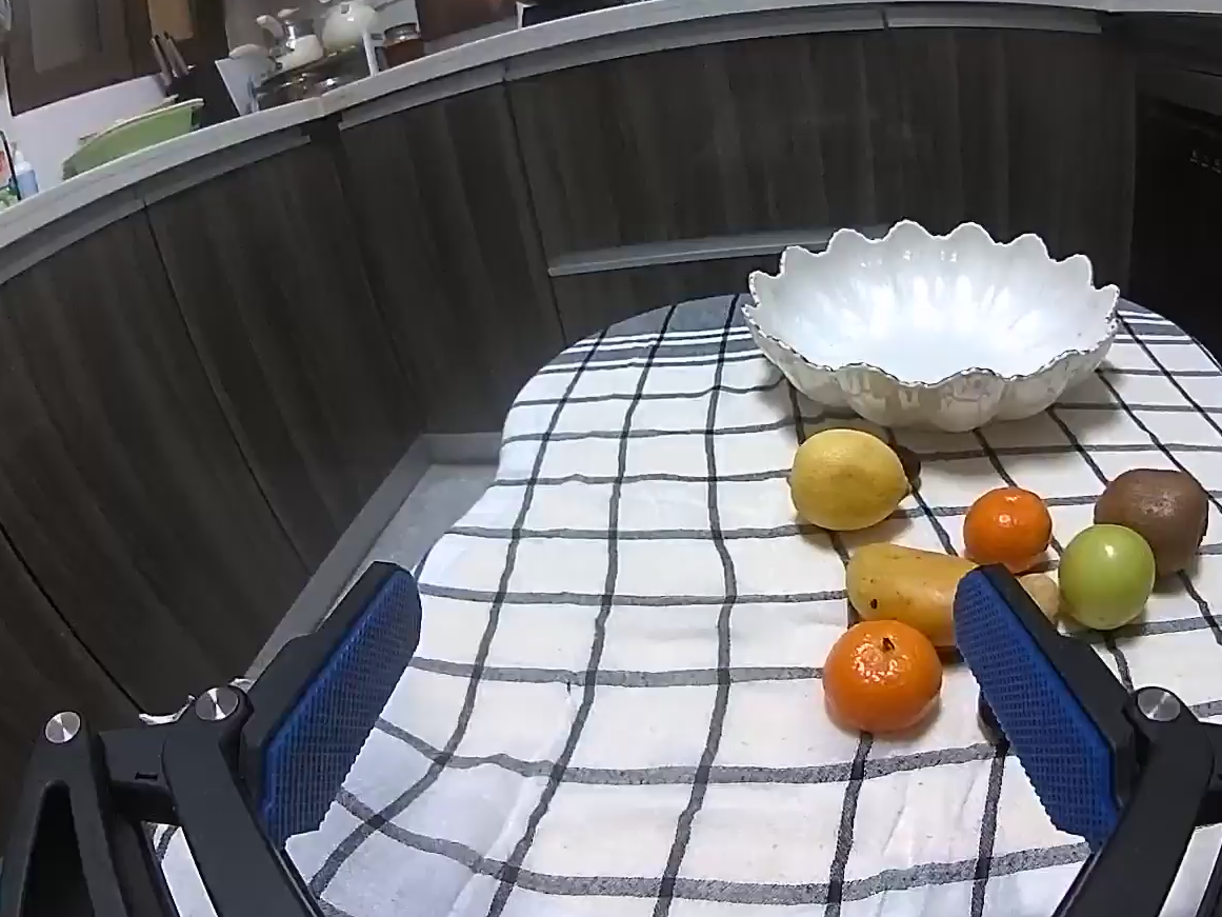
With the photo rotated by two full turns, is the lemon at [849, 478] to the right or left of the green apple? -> left
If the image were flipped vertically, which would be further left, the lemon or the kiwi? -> the lemon
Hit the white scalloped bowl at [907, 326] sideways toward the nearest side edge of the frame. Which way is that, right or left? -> right
